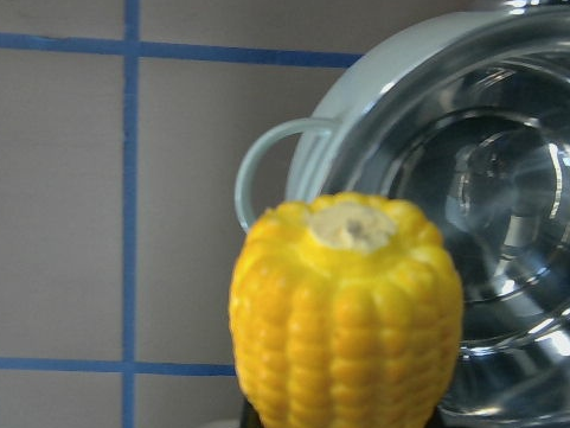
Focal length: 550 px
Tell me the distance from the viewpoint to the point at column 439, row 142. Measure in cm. It's about 34.7 cm away.
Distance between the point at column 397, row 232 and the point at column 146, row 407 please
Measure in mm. About 387 mm apart.
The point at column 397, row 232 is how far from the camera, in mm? I'd estimate 106 mm.
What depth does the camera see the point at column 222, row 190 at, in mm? I'd say 389 mm.
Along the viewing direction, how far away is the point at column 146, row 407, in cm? The depth is 43.9 cm.
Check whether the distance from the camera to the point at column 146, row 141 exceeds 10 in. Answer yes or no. yes
